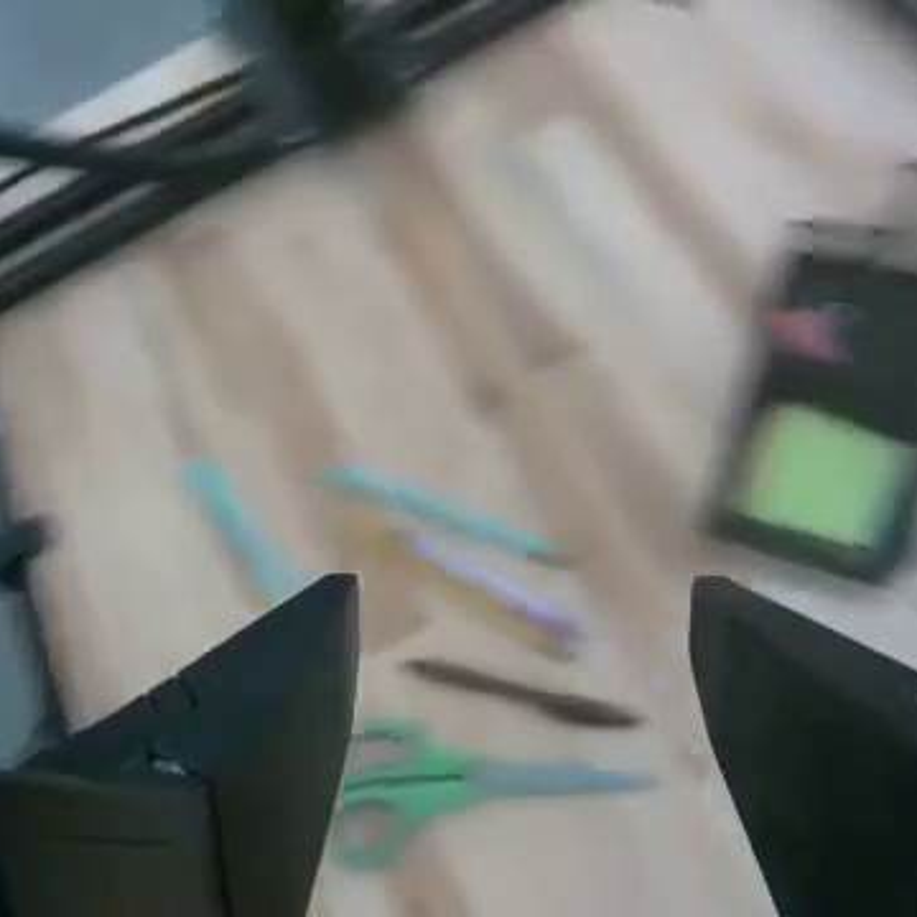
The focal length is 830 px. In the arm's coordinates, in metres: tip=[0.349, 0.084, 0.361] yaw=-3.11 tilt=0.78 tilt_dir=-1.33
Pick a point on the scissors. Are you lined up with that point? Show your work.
Scissors: pixel (472, 778)
Spot straight below the gripper: (607, 761)
Offset right in the image ≈ -0.074 m
Offset up in the image ≈ -0.009 m
Image right, in the arm's axes = (cos(yaw), sin(yaw)) = (cos(-3.11), sin(-3.11)) = (-1.000, -0.032)
Image up, in the arm's axes = (-sin(yaw), cos(yaw)) = (0.032, -1.000)
Move = offset right × image right + offset up × image up = -0.074 × (-1.000, -0.032) + (-0.009) × (0.032, -1.000) = (0.074, 0.011) m
Goal = tip + move = (0.349, 0.084) + (0.074, 0.011) = (0.423, 0.095) m
Distance to move = √(0.074² + 0.011²) = 0.075 m
Lined up (within 0.02 m)? 0.075 ≥ 0.02, so no
